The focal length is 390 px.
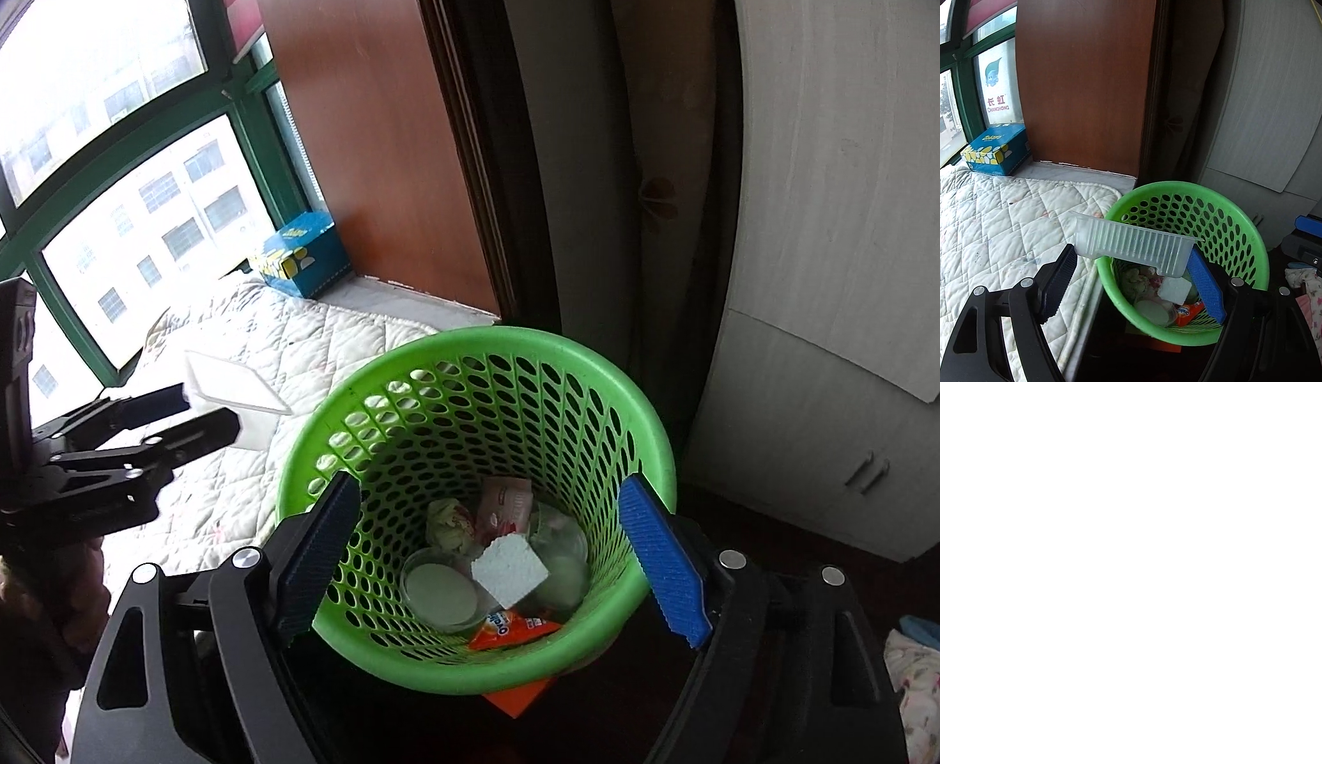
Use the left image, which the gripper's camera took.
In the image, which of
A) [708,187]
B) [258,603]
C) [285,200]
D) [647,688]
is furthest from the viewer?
[285,200]

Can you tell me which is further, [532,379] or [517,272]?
[517,272]

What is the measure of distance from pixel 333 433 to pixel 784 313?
533mm

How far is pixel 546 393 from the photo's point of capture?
0.334m

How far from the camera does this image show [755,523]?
67.2 cm

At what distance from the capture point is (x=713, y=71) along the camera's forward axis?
30.9cm

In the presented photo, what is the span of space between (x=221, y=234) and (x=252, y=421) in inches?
34.69

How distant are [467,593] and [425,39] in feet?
1.658

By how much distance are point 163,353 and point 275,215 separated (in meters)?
0.444

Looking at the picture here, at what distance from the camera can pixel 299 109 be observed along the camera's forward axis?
38.7 cm

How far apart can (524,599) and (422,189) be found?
0.427 m

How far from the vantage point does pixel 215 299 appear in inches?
27.46

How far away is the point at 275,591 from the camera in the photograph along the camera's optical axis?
0.069m

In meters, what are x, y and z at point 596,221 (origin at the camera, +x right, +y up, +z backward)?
(0.173, 0.223, -0.498)

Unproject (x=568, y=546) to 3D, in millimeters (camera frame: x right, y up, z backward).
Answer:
(106, -181, -394)

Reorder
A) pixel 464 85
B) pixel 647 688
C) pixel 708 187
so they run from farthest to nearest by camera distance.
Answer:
pixel 647 688 → pixel 708 187 → pixel 464 85

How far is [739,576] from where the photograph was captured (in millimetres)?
63

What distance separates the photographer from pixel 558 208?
0.412 m

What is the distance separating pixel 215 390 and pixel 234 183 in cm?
88.3

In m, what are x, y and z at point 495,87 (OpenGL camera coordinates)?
(0.019, 0.257, -0.275)

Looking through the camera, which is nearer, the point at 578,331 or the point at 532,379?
the point at 532,379

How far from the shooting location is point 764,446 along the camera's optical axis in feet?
1.793
